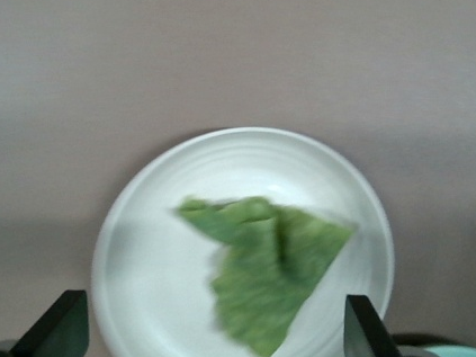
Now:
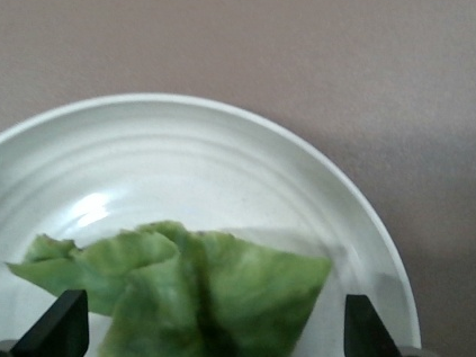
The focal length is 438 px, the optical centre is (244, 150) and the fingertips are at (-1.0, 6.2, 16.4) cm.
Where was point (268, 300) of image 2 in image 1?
[317, 247]
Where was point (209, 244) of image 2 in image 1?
[288, 213]
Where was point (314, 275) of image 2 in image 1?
[342, 237]
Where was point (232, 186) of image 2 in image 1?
[301, 181]
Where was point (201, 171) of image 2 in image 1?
[285, 170]
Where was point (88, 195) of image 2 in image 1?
[218, 175]
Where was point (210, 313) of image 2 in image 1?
[284, 249]
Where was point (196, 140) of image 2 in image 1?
[284, 153]
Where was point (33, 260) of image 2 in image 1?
[188, 209]
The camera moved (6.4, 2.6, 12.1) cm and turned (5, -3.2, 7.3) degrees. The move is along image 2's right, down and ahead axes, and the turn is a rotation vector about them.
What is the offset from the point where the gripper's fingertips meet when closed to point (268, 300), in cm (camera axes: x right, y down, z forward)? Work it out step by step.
Match in image 1: (317, 247)
Lens distortion: small
Without the rotation = (317, 247) rotated by (-5, 3.2, -7.3) degrees = (359, 277)
Parallax in x = 359 - 268 = 91 px
Pixels from centre = 359 - 244 = 115 px
Depth = (focal length × move right - pixels from centre × move ahead) / parallax = (438 × 6.4 - 115 × 12.1) / 91 = (2803.2 - 1391.5) / 91 = 1411.7 / 91 = 15.5 cm
Right of the camera = (x - centre x) × depth / focal length = (268 - 244) × 15.5 / 438 = 0.8 cm
Down from the camera = (y - centre y) × depth / focal length = (300 - 150) × 15.5 / 438 = 5.3 cm
Offset = (right, down, depth) - fingertips = (0.8, 5.3, 15.5) - (-1.0, 6.2, 16.4) = (1.8, -0.9, -0.9) cm
Between the fingers? yes
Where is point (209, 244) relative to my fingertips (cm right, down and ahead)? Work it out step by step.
Match in image 1: (288, 213)
Lens distortion: small
Without the rotation = (288, 213) rotated by (-5, 3.2, -7.3) degrees = (324, 245)
Parallax in x = 324 - 209 = 115 px
Pixels from centre = 324 - 244 = 80 px
Depth = (focal length × move right - pixels from centre × move ahead) / parallax = (438 × 6.4 - 80 × 12.1) / 115 = (2803.2 - 968) / 115 = 1835.2 / 115 = 16.0 cm
Right of the camera = (x - centre x) × depth / focal length = (209 - 244) × 16.0 / 438 = -1.3 cm
Down from the camera = (y - centre y) × depth / focal length = (244 - 150) × 16.0 / 438 = 3.4 cm
Offset = (right, down, depth) - fingertips = (-1.3, 3.4, 16.0) - (-1.0, 6.2, 16.4) = (-0.3, -2.8, -0.4) cm
Between the fingers? no
